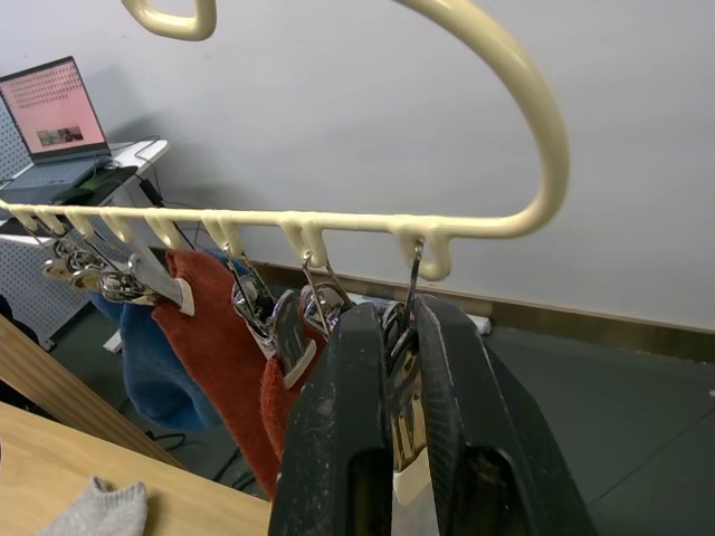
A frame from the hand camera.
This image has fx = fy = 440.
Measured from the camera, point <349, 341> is 8cm away.
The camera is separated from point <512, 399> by 7cm.
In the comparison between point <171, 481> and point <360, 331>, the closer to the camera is point <360, 331>.
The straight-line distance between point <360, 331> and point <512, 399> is 3cm.
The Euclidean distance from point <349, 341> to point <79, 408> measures 67cm.
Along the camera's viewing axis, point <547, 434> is 6cm out.
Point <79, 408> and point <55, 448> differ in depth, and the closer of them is point <55, 448>.
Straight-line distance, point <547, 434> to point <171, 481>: 40cm.
